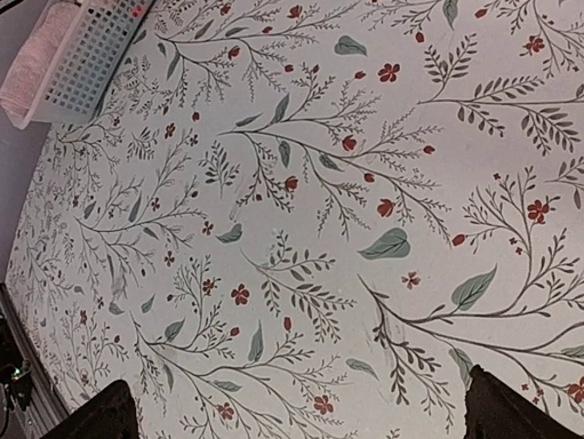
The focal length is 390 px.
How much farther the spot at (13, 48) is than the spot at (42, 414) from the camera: 0.097 metres.
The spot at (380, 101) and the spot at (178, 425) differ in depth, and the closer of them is the spot at (380, 101).
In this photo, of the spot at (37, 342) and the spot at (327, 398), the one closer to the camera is the spot at (327, 398).
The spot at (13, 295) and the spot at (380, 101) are 0.696 metres apart.
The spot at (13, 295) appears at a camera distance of 0.582 metres.
